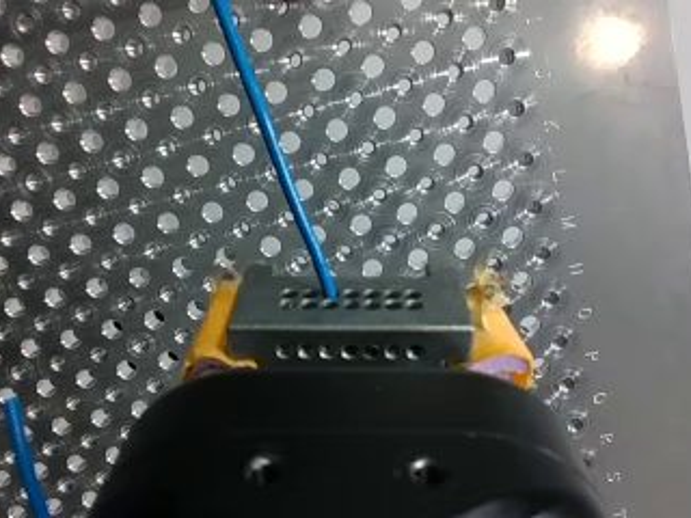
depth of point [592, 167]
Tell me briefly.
In camera coordinates, point [592, 167] has a depth of 28.8cm.
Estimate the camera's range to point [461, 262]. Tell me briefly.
Point [461, 262] has a depth from the camera of 30.0cm.
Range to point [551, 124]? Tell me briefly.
From where the picture was taken, point [551, 124] is about 28.5cm away.
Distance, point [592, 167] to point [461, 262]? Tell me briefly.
distance from point [592, 167] to point [461, 262] is roughly 7.1cm
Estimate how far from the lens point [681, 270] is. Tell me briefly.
From the viewpoint of this photo, point [681, 270] is 29.7cm away.
